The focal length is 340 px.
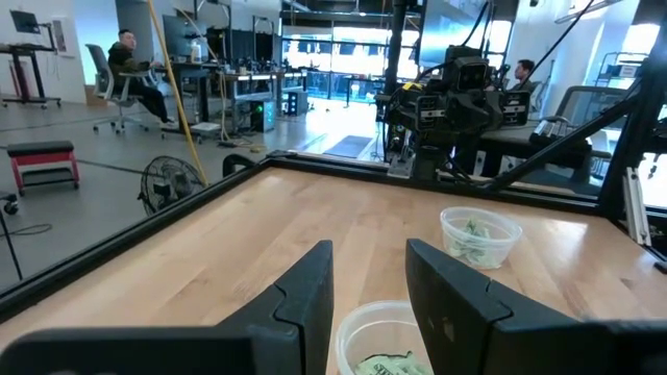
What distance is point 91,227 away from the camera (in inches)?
86.67

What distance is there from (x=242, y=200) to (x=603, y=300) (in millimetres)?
546

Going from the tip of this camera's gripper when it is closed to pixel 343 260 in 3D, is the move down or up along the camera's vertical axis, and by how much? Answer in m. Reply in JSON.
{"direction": "down", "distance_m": 0.073}

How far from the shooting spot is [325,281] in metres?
0.081

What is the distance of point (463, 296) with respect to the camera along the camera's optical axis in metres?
0.068

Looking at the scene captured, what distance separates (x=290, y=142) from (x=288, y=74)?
1.237 metres

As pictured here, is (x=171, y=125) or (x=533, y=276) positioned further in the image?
(x=171, y=125)

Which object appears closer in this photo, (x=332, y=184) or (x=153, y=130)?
(x=332, y=184)

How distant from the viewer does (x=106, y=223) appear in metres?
2.276

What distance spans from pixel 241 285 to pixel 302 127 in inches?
181.18

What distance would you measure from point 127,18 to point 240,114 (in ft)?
7.736

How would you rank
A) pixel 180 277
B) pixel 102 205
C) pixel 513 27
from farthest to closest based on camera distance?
pixel 513 27 → pixel 102 205 → pixel 180 277

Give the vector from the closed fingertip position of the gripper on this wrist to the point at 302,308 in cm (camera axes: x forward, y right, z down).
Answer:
(-4.6, -1.6, 0.3)

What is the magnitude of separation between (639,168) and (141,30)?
6.029m

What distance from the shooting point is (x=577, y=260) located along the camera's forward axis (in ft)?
1.586

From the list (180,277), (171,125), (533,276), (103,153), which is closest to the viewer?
(180,277)

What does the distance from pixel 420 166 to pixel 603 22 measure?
4.441m

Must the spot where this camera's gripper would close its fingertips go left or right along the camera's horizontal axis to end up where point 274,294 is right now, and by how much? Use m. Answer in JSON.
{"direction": "left", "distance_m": 0.023}

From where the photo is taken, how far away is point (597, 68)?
3.798 m

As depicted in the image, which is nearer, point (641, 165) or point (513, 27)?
point (641, 165)

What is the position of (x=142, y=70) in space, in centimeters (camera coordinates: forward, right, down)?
(410.0, -238.0, -148.2)

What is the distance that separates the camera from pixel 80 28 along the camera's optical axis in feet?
15.934

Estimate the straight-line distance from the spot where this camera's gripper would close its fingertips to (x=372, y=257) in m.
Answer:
0.354

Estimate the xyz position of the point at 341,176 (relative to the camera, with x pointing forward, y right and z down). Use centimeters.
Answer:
(78.0, 1.1, -3.4)

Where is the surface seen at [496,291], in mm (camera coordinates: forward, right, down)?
(70, 33, 21)

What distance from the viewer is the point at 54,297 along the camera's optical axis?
341mm

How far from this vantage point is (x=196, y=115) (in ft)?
15.115
